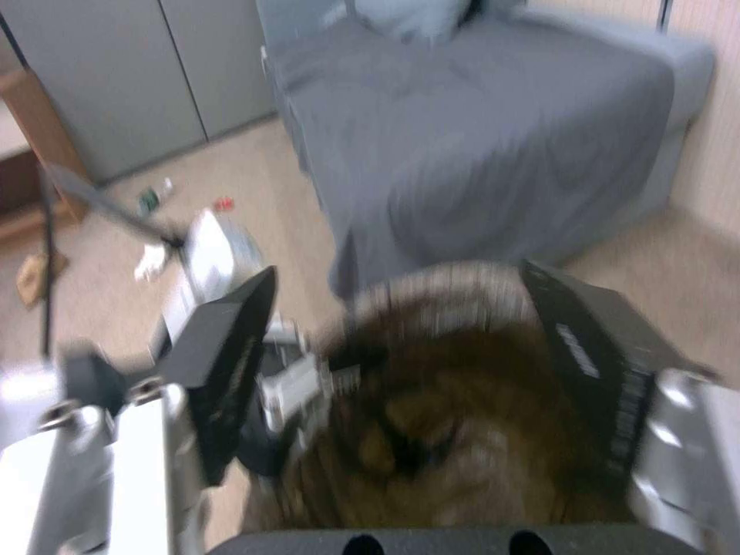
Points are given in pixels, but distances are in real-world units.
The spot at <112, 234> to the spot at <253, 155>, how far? 62.1 centimeters
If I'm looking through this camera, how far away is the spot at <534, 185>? 69.1 centimeters
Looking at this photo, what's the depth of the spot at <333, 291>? 68.0 centimeters
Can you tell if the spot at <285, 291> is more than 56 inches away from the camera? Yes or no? no
